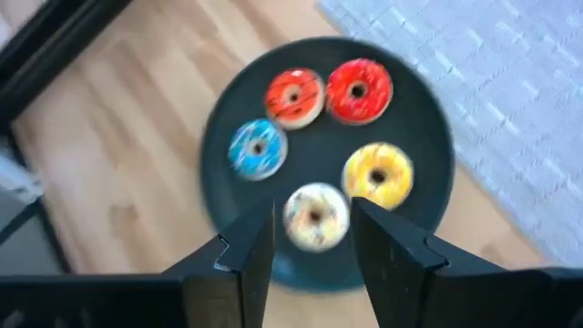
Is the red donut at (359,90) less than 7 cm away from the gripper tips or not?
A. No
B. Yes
A

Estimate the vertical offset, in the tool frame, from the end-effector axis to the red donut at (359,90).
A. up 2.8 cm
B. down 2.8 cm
A

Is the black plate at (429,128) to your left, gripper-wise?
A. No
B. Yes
A

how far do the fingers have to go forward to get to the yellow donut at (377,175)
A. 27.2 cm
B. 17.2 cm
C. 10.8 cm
C

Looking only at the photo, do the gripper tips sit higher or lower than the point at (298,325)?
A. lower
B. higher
B

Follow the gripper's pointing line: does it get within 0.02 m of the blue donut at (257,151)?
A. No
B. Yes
A

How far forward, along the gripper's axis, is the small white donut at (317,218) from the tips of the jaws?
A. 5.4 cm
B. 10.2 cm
B

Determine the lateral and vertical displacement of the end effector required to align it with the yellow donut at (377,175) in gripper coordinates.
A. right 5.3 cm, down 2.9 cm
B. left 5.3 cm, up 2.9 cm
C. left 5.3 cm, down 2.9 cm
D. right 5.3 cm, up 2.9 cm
A

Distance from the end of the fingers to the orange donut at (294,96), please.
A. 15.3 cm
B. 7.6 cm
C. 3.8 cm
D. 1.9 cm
A

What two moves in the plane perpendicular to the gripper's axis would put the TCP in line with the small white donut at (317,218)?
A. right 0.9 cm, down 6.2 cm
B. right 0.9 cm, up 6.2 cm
A

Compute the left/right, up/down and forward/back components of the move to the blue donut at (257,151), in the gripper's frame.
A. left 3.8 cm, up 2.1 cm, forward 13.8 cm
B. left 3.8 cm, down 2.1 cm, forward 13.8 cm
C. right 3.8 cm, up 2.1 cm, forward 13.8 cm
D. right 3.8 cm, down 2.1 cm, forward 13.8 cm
B

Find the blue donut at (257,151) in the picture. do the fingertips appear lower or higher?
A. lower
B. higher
A

